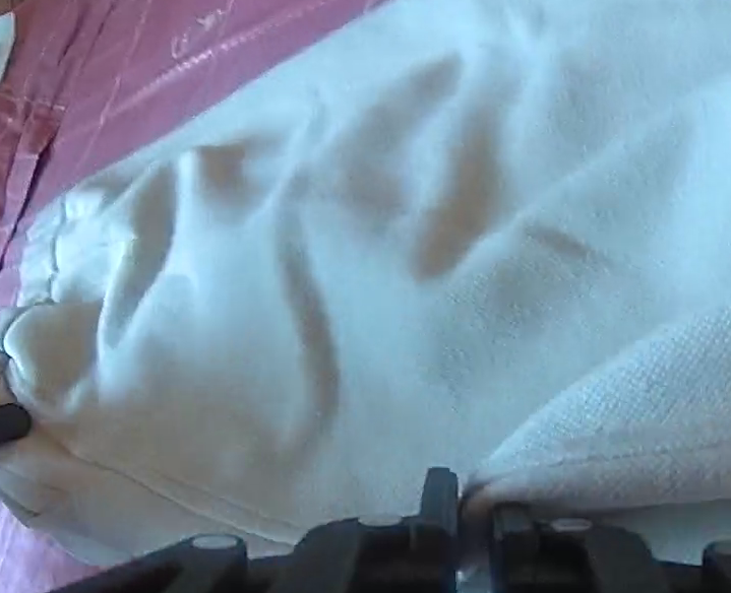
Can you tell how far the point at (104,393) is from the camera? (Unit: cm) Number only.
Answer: 28.7
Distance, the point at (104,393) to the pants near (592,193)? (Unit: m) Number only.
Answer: 0.199
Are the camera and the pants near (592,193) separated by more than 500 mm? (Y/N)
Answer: N
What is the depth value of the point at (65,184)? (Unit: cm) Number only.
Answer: 54.5
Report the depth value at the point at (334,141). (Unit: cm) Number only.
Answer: 27.6
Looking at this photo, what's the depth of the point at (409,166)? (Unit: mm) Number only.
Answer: 249
